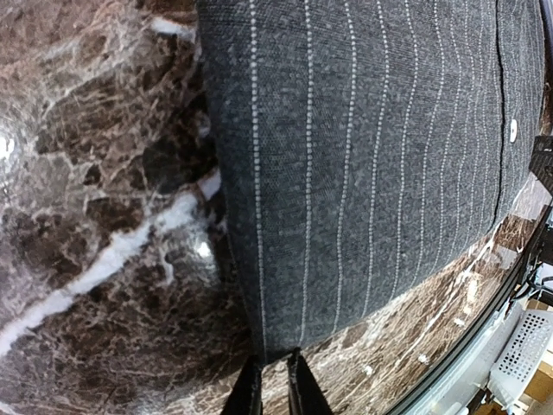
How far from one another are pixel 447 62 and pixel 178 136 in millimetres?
108

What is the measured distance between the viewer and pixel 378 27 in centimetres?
7.7

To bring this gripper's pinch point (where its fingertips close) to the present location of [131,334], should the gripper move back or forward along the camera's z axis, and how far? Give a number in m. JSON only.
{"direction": "back", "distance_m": 0.019}

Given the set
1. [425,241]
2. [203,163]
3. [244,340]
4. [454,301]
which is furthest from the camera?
[454,301]

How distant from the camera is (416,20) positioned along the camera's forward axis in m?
0.084

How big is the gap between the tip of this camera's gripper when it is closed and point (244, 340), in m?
0.014

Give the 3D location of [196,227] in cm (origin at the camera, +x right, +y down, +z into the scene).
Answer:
(-1.9, 0.5, 7.6)

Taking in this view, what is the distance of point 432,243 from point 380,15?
0.322 feet

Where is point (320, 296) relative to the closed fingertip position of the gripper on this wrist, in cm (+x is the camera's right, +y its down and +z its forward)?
(1.4, -2.5, 0.2)

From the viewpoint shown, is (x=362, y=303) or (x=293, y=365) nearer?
(x=293, y=365)

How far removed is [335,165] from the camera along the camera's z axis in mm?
82

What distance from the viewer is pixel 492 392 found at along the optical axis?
562mm

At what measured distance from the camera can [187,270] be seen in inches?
3.07

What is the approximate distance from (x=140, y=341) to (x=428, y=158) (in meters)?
0.119

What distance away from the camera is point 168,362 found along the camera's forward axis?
3.23 inches

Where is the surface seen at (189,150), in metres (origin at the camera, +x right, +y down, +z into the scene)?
(-0.019, -0.014, 0.070)

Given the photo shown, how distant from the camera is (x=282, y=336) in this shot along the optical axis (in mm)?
94

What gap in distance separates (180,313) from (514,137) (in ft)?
0.708

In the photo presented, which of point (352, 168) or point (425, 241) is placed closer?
point (352, 168)

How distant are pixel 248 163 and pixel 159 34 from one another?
0.039m

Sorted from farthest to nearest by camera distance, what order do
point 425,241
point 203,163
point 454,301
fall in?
point 454,301 > point 425,241 > point 203,163

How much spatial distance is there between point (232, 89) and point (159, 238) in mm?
41

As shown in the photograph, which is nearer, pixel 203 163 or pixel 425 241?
pixel 203 163

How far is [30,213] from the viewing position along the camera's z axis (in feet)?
0.177

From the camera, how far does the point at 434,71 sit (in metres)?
0.094

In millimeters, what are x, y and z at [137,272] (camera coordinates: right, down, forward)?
(-34, 17, 71)

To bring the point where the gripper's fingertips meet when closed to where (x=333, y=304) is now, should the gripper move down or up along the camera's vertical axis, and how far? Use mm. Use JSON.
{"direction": "up", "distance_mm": 20}
